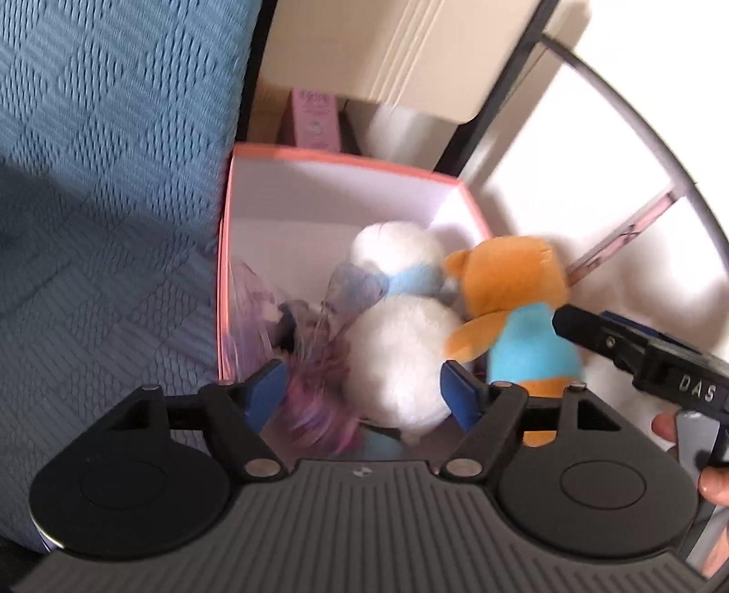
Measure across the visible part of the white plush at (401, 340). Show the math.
Actual span ≈ 12.6 cm
Edges: (390, 427), (408, 294)
Span in the image = sqrt((408 - 390)^2 + (427 - 294)^2) = 134 px
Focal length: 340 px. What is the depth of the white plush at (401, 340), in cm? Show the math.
Depth = focal length * actual span / span in the image = 340 * 12.6 / 134 = 32.0 cm
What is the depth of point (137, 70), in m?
0.203
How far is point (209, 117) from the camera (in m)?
0.266
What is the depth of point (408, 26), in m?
0.299
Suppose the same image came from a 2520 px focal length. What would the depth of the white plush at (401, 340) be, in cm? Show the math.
Depth = focal length * actual span / span in the image = 2520 * 12.6 / 134 = 237.0 cm
